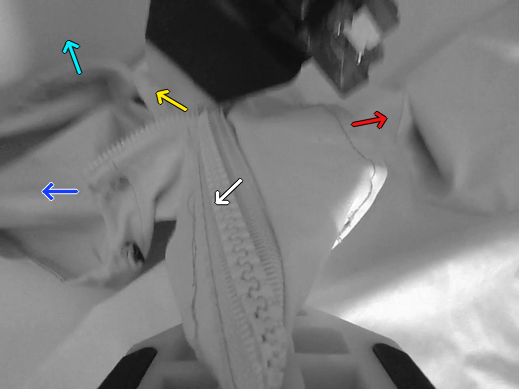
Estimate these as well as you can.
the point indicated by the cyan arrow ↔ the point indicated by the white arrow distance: 32.6cm
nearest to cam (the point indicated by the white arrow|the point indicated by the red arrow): The point indicated by the white arrow
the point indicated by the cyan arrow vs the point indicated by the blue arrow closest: The point indicated by the blue arrow
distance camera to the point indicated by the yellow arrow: 26.2cm
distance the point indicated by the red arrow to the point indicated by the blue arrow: 29.5cm
